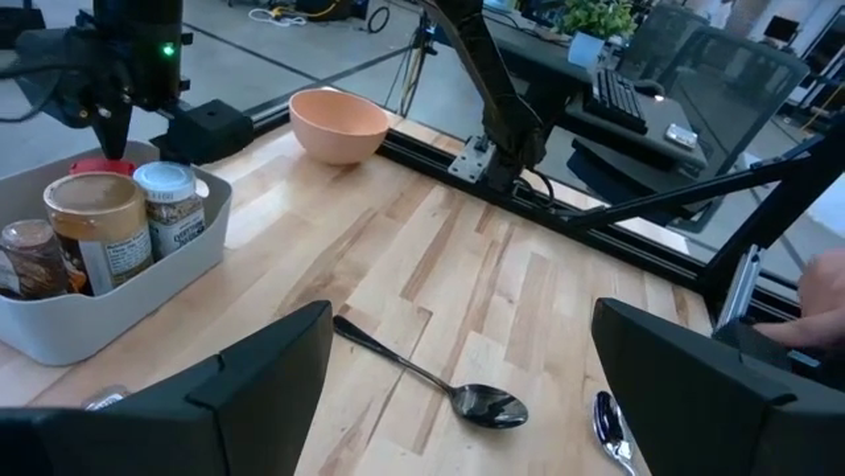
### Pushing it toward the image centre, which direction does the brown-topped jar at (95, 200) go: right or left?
right

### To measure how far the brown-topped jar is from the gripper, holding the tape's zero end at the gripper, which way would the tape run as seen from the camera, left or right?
left

